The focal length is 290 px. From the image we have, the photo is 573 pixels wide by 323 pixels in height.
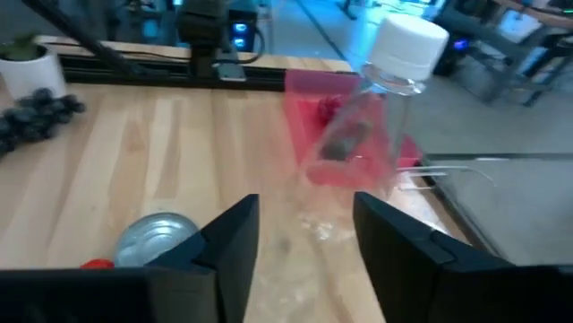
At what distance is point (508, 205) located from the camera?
1.829m

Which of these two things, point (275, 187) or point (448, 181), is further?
point (448, 181)

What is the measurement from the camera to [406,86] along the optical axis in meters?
0.134

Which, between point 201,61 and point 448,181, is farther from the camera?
point 201,61

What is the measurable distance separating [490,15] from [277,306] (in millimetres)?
3876

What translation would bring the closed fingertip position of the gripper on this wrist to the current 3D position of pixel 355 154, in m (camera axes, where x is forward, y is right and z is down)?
(0.057, 0.030, -0.021)

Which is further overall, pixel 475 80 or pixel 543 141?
pixel 475 80

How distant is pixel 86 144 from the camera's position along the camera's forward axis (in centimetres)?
42.5

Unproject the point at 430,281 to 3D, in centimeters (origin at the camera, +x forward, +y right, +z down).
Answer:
(6.1, 3.1, 2.6)

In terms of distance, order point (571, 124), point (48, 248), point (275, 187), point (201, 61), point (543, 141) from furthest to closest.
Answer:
point (571, 124) → point (543, 141) → point (201, 61) → point (275, 187) → point (48, 248)

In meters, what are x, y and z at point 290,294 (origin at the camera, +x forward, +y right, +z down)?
(0.322, 0.006, 0.150)

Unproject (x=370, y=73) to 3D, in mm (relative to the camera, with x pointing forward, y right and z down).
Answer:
(136, 40, -40)

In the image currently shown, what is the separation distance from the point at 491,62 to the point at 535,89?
0.516m

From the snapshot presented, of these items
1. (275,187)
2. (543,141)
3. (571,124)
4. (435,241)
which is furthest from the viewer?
(571,124)

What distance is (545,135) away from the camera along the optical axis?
8.602 feet

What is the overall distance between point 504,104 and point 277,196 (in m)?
3.471

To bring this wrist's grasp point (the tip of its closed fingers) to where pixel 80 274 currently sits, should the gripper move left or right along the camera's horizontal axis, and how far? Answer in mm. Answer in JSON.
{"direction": "left", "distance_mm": 36}

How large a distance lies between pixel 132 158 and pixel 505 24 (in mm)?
3745

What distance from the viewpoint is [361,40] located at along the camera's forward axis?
11.828ft

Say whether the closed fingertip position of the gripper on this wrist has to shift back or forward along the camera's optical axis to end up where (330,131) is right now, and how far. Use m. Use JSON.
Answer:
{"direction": "forward", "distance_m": 0.066}

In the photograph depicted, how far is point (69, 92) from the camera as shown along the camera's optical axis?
50.3 cm

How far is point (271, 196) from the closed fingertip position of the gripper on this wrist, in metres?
0.316

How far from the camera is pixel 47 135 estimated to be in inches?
16.26

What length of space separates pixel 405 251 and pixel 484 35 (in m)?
3.704

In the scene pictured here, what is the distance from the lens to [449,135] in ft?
7.617

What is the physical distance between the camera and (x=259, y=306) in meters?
0.307

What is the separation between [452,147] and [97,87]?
2317 millimetres
